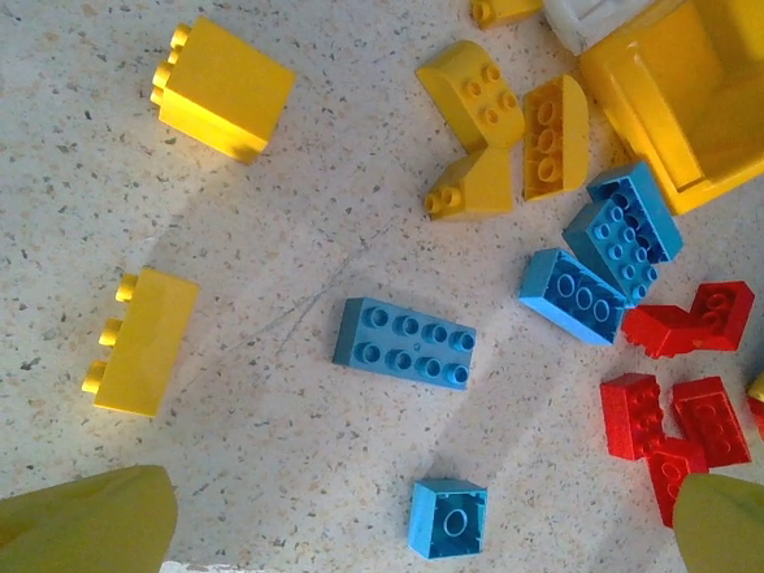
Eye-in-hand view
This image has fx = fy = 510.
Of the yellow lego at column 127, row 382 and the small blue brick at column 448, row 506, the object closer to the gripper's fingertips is the yellow lego.
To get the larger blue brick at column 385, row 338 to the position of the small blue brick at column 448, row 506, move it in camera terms 3.0cm right, 8.1cm down and 1.4cm forward.
